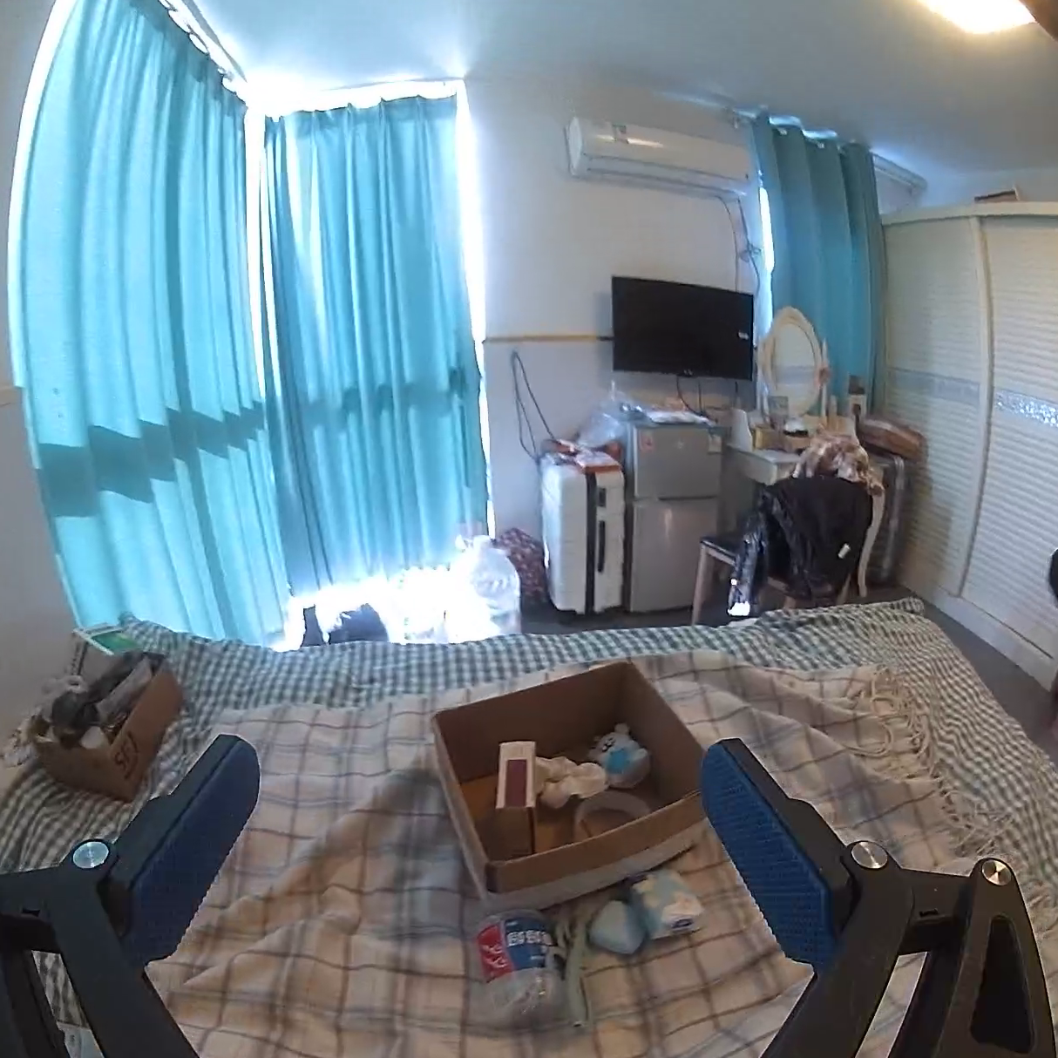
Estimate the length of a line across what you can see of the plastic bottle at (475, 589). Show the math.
Physical size ≈ 23.7 cm
Opposite edges: (452, 589), (519, 589)
Size in the image = 519 - 452 = 67 px
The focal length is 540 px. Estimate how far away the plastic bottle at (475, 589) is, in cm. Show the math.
Distance from the camera = focal length × physical size / size in the image = 540 × 23.7 / 67 = 191.0 cm
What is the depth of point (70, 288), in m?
0.719
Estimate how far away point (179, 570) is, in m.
1.268
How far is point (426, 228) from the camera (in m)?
1.967
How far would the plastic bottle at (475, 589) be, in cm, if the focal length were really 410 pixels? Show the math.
Distance from the camera = focal length × physical size / size in the image = 410 × 23.7 / 67 = 145.0 cm
